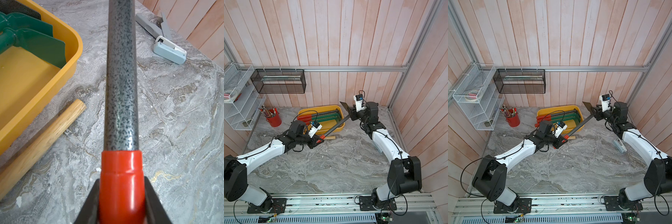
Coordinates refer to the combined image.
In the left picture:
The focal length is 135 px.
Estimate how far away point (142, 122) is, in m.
0.298
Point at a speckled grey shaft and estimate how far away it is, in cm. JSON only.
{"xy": [121, 77], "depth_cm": 8.3}
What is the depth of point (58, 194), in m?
0.204
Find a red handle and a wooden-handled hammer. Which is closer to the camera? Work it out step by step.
Red handle: at (122, 179), depth ~ 6.5 cm
Wooden-handled hammer: at (26, 156), depth ~ 19.5 cm
Depths: 6.5 < 19.5
Closer to the camera: red handle
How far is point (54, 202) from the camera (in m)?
0.198
